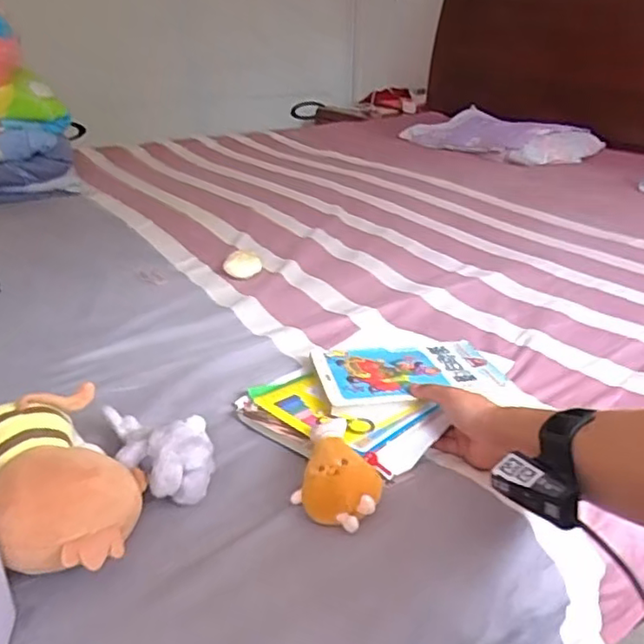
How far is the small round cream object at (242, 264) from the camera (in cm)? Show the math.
Endpoints: (222, 265), (262, 265)
Actual size ≈ 7.2 cm
Apparent size = 262 - 222 = 40 px
Focal length ≈ 610 px
Depth = focal length · actual size / apparent size = 610 · 7.2 / 40 = 109.8 cm
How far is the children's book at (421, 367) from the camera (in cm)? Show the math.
Endpoints: (321, 383), (501, 371)
Actual size ≈ 22.2 cm
Apparent size = √((501 - 321)² + (383 - 371)²) = 180 px
Depth = focal length · actual size / apparent size = 610 · 22.2 / 180 = 75.2 cm
